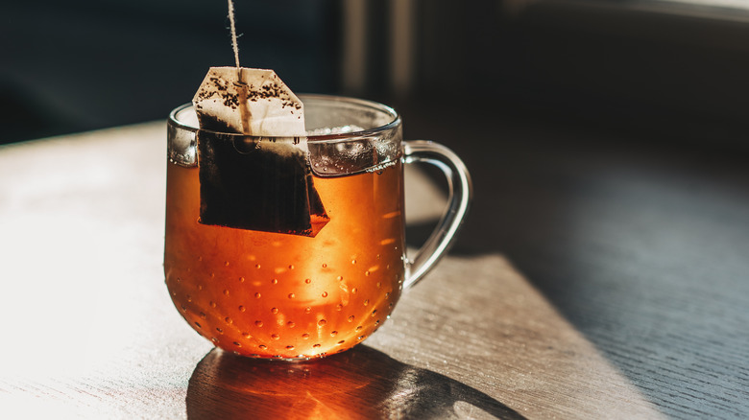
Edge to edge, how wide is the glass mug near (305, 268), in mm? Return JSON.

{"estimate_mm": 100}

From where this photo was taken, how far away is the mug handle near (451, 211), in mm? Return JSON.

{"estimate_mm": 508}

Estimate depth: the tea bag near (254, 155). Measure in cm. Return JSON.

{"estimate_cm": 42.6}

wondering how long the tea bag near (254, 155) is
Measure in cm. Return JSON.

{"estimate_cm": 5.8}

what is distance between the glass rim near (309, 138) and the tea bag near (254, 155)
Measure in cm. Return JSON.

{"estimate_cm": 1.9}

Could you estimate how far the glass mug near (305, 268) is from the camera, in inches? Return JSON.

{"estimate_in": 17.1}

